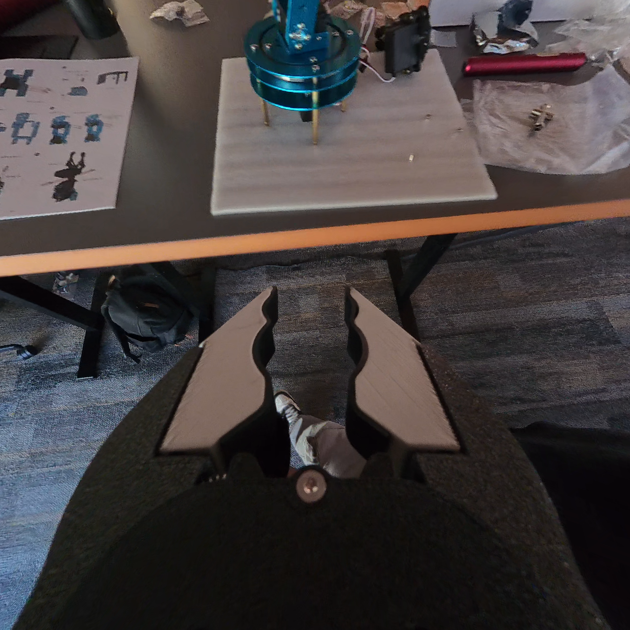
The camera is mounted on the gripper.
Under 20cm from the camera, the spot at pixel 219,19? No.
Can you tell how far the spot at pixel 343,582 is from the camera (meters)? Looks like 0.040m.
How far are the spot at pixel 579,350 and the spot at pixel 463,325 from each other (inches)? Looks like 22.4in.
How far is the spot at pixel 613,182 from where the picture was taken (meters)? Roughly 0.301m from the viewpoint.
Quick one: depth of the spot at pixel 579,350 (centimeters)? Close to 132.4cm.
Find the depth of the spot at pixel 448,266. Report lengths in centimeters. Looks like 150.2cm.
